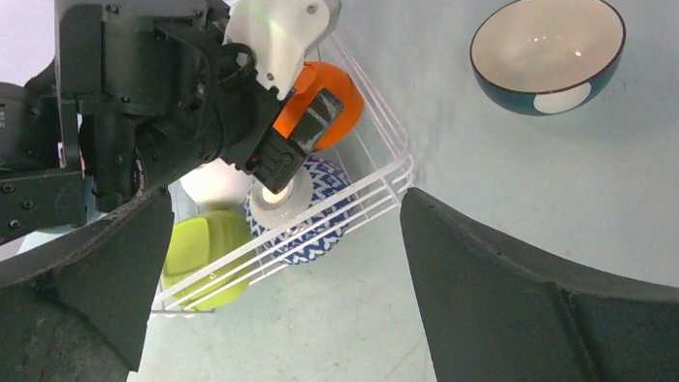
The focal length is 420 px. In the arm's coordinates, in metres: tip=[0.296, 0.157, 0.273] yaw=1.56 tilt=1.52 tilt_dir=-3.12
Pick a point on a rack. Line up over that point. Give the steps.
Rack: at (370, 154)
Going straight down, the gripper lands at: (446, 333)
Offset right in the picture ≈ -0.042 m
Offset up in the picture ≈ 0.187 m
Picture right, in the arm's axes = (cos(yaw), sin(yaw)) = (cos(1.56), sin(1.56)) = (0.011, 1.000)
Picture up, in the arm's axes = (-sin(yaw), cos(yaw)) = (-1.000, 0.011)
Move = offset right × picture right + offset up × picture up = -0.042 × (0.011, 1.000) + 0.187 × (-1.000, 0.011) = (-0.187, -0.040) m
New position = tip + move = (0.296, 0.157) + (-0.187, -0.040) = (0.109, 0.117) m
Length of the move = √((-0.187)² + (-0.040)²) = 0.191 m
Lined up to begin with (within 0.02 m)? 0.191 ≥ 0.02, so no
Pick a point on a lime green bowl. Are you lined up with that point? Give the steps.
Lime green bowl: at (210, 234)
Going straight down, the gripper lands at: (446, 333)
Offset right in the picture ≈ -0.194 m
Offset up in the picture ≈ 0.100 m
Picture right, in the arm's axes = (cos(yaw), sin(yaw)) = (cos(1.56), sin(1.56)) = (0.011, 1.000)
Picture up, in the arm's axes = (-sin(yaw), cos(yaw)) = (-1.000, 0.011)
Move = offset right × picture right + offset up × picture up = -0.194 × (0.011, 1.000) + 0.100 × (-1.000, 0.011) = (-0.102, -0.193) m
New position = tip + move = (0.296, 0.157) + (-0.102, -0.193) = (0.194, -0.036) m
Length of the move = √((-0.102)² + (-0.193)²) = 0.218 m
Lined up (within 0.02 m)? 0.218 ≥ 0.02, so no
